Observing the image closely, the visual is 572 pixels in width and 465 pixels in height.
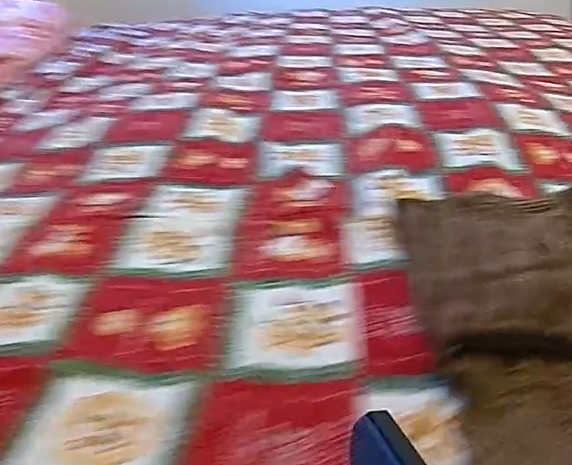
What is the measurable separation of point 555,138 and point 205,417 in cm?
51.5

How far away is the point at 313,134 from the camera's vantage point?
23.48 inches

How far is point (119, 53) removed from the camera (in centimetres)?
110.2

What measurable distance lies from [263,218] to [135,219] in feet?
0.373

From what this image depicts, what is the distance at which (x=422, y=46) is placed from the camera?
3.115 feet

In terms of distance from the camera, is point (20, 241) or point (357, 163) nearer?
point (20, 241)

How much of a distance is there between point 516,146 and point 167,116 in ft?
1.435

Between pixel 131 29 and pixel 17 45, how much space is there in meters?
0.396

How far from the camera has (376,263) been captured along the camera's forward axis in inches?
15.12

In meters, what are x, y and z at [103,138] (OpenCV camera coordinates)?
(-0.225, -0.121, 0.628)

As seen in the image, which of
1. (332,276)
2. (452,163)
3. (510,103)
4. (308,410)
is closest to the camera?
(308,410)

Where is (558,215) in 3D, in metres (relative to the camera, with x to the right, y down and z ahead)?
(0.233, -0.018, 0.403)

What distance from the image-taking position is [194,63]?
927 mm

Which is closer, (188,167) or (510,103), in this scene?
(188,167)

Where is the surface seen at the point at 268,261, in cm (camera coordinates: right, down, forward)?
(-1.3, 2.2, 39.4)

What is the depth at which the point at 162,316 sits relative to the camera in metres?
0.340

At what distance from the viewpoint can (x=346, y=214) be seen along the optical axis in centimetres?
44.6

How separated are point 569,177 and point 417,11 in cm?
102.0

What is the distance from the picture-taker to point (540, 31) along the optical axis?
109.4 centimetres

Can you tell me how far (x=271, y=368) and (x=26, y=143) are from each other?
0.538 meters

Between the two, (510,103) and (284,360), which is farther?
(510,103)

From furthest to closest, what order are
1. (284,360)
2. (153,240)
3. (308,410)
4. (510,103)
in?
(510,103) → (153,240) → (284,360) → (308,410)

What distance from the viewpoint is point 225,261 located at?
1.298 feet
